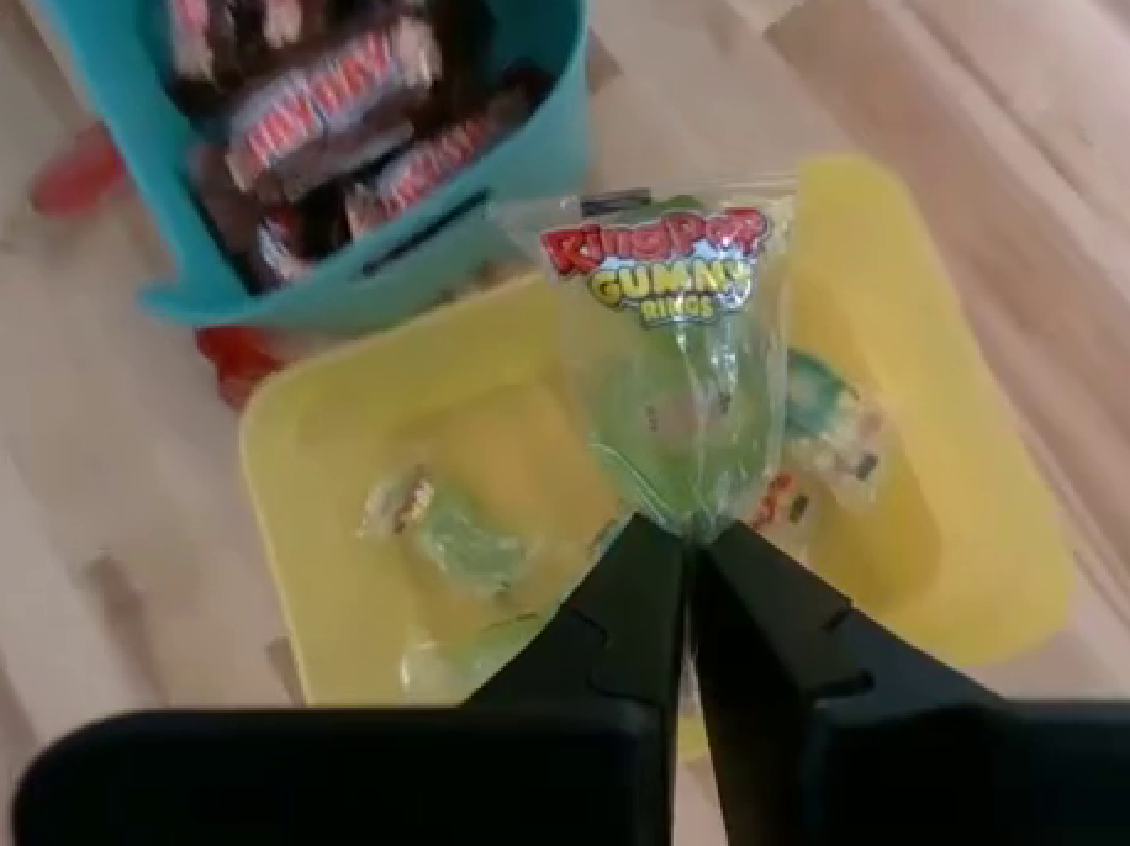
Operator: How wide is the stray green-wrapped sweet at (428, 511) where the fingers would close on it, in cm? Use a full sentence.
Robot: The stray green-wrapped sweet at (428, 511) is roughly 2.5 cm across.
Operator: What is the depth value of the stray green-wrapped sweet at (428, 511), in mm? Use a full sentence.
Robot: From where the picture was taken, the stray green-wrapped sweet at (428, 511) is about 266 mm away.
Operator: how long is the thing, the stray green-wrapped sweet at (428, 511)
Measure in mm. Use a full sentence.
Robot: The longest measurement of the stray green-wrapped sweet at (428, 511) is around 57 mm.
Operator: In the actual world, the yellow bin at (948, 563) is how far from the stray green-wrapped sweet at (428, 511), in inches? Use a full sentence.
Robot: Measured point to point, the yellow bin at (948, 563) and the stray green-wrapped sweet at (428, 511) are 6.6 in apart.
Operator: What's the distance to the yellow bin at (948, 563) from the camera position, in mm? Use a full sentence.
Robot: Seen from the camera, the yellow bin at (948, 563) lies at a depth of 246 mm.
